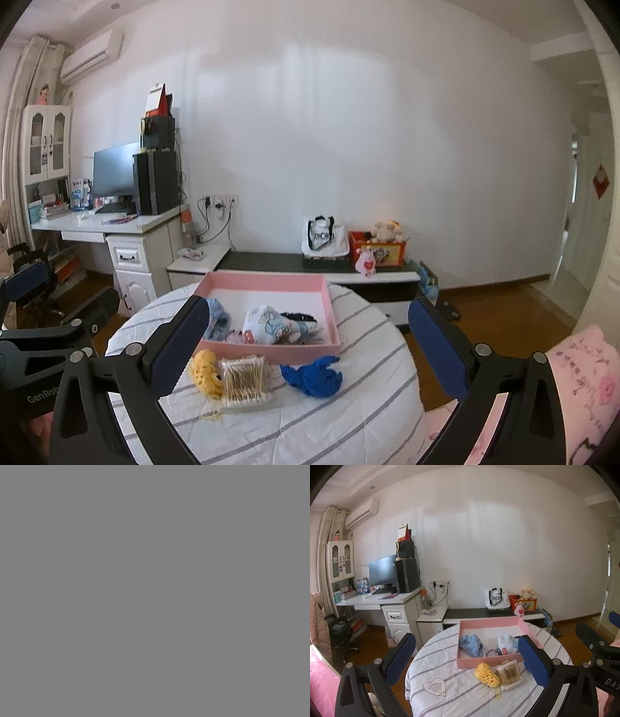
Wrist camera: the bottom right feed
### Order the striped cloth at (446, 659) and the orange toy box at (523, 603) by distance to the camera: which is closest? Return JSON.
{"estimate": "striped cloth"}

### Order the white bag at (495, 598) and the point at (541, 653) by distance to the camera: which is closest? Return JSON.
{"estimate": "point at (541, 653)"}

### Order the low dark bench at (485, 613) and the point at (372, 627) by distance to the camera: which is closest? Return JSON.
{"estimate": "low dark bench at (485, 613)"}

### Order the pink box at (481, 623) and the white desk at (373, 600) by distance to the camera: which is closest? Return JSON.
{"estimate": "pink box"}

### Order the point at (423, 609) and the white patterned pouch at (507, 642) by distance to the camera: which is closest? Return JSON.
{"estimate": "white patterned pouch at (507, 642)"}

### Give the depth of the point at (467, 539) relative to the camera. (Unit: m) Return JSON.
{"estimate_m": 1.55}

